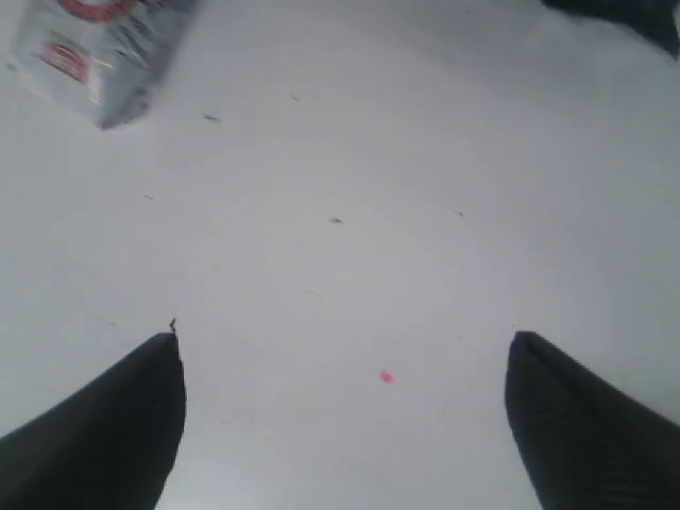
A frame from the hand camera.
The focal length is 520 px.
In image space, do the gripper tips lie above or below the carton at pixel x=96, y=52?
In the photo, the gripper tips are below the carton at pixel x=96, y=52.
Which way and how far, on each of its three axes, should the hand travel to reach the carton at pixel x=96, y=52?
In the end effector's own frame, reaching the carton at pixel x=96, y=52 takes a move of 9.8 cm to the left, 6.5 cm up and 12.0 cm forward.
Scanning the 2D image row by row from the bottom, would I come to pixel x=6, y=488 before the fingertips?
Yes.
